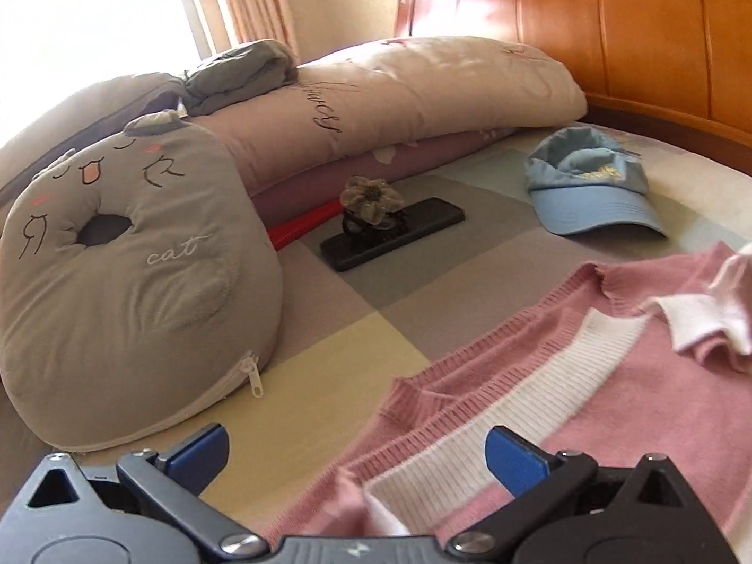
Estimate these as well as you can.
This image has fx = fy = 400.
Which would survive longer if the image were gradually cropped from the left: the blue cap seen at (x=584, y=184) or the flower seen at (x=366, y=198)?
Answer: the blue cap
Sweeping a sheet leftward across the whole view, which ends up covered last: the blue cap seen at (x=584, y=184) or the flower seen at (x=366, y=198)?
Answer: the flower
